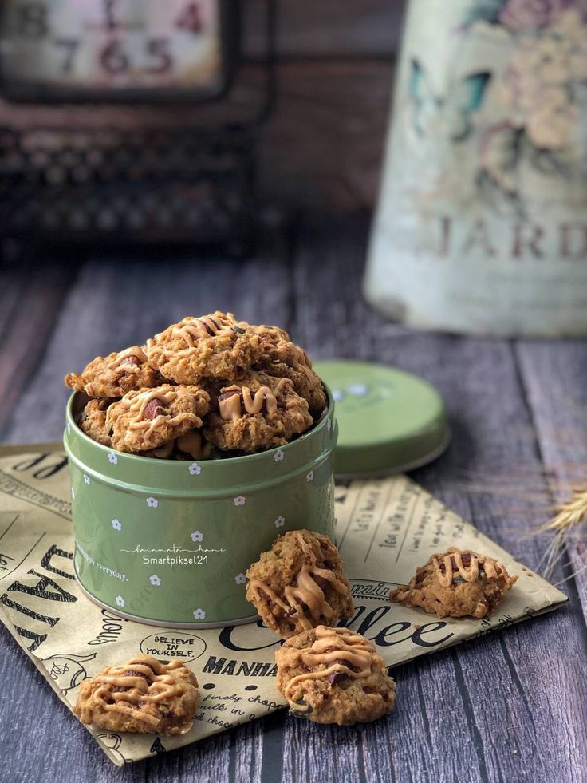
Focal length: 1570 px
Check whether the distance from the camera to the stack of cookie at [202, 391] exceeds 30 cm. Yes or no?
Answer: Yes
What's the camera's distance to the green metal tin at [188, 523]?
Answer: About 56.4 cm
How far does the tin lid at [384, 417] lie from the point of view of this shot?
Answer: About 73.3 cm
The surface at [45, 366] farther than the cookie at [140, 697] by?
Answer: About 32.3 cm
